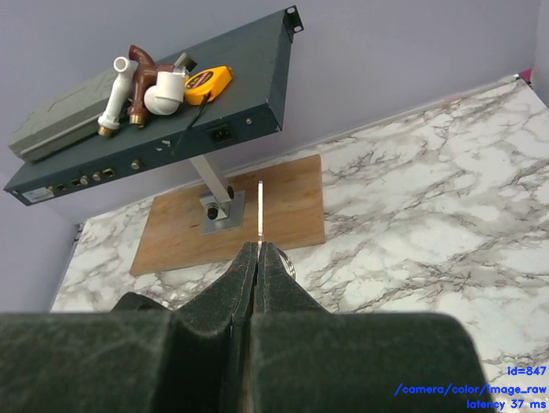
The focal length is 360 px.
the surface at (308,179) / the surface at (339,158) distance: 85 millimeters
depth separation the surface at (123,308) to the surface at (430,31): 146 millimeters
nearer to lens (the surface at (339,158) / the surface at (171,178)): the surface at (339,158)
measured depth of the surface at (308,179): 751 millimeters
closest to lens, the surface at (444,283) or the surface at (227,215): the surface at (444,283)
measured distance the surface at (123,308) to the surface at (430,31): 704 millimeters
